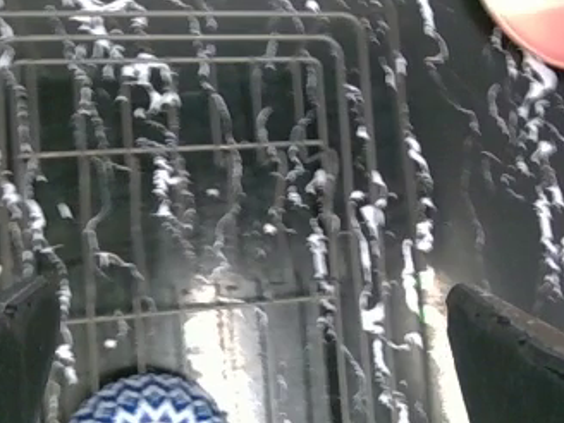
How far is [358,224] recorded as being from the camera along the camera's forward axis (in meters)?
0.502

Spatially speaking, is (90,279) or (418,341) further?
(418,341)

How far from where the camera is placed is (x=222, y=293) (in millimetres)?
473

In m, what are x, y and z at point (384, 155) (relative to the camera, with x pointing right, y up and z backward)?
(0.077, 0.042, -0.512)

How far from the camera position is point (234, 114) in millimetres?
487

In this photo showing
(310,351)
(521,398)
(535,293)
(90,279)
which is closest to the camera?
(521,398)

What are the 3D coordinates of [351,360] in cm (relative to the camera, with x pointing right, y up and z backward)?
(5.1, -10.9, -49.2)

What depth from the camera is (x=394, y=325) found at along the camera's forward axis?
0.502m

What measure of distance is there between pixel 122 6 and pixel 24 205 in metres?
0.157

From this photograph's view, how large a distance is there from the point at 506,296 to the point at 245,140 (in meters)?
0.237

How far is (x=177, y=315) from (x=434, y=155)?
0.752 ft

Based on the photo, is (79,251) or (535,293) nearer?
(79,251)

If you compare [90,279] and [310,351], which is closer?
[90,279]

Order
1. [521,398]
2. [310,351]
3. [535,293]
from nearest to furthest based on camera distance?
[521,398]
[310,351]
[535,293]

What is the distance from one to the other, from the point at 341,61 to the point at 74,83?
0.196 meters

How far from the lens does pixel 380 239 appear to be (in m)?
0.505

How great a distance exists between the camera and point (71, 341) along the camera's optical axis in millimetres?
446

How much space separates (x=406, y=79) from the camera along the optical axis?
52.2cm

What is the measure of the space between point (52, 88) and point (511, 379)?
1.350 feet

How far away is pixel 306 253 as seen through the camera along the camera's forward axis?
49.1 cm

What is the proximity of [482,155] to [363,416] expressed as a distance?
0.221m

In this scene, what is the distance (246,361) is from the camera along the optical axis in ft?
1.554

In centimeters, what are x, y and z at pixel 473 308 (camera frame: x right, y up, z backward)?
(3.8, -1.9, -13.5)
